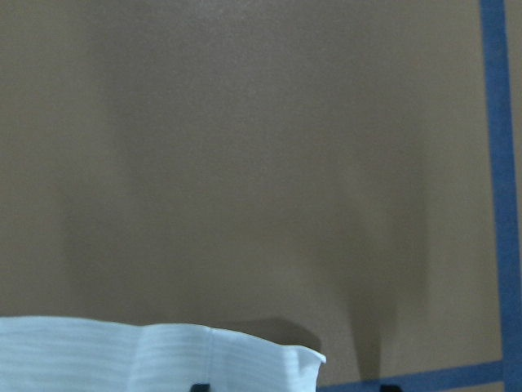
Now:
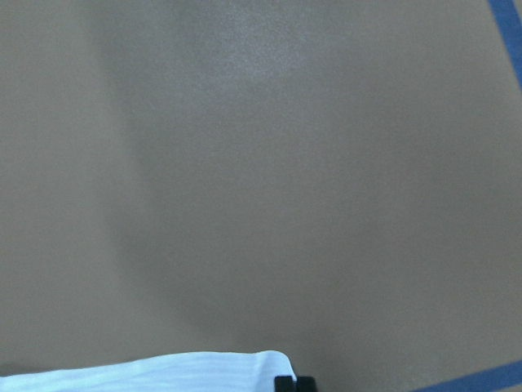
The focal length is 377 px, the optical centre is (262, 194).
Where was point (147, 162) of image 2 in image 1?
[47, 84]
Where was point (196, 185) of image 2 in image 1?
[106, 126]
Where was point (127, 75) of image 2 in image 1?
out of view
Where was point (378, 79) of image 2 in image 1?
[340, 48]
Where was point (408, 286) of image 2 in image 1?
[322, 282]
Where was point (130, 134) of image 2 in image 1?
[30, 44]
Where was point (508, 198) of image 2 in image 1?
[443, 210]
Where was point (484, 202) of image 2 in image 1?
[418, 210]
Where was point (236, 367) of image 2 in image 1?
[118, 339]
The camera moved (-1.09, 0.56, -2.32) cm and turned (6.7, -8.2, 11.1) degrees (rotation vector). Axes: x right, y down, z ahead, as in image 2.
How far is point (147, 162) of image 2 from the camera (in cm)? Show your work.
Same point in image 1: (47, 84)
Lens distortion: small
Corrected for the turn = (47, 84) rotated by (-6.7, 8.2, -11.1) degrees = (105, 170)
Shift in x = 105 − 147 = -42 px
Pixels from centre = 105 − 262 = -157 px
Depth = (focal length × move right − pixels from centre × move ahead) ÷ shift = (377 × (-1.09) − (-157) × (-2.32)) ÷ (-42) = (-410.93 − 364.24) ÷ (-42) = -775.17 ÷ (-42) = 18.5 cm
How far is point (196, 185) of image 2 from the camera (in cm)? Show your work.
Same point in image 1: (106, 126)
Lens distortion: small
Corrected for the turn = (106, 126) rotated by (-6.7, 8.2, -11.1) degrees = (162, 197)
Shift in x = 162 − 196 = -34 px
Pixels from centre = 162 − 262 = -100 px
Depth = (focal length × move right − pixels from centre × move ahead) ÷ shift = (377 × (-1.09) − (-100) × (-2.32)) ÷ (-34) = (-410.93 − 232) ÷ (-34) = -642.93 ÷ (-34) = 18.9 cm
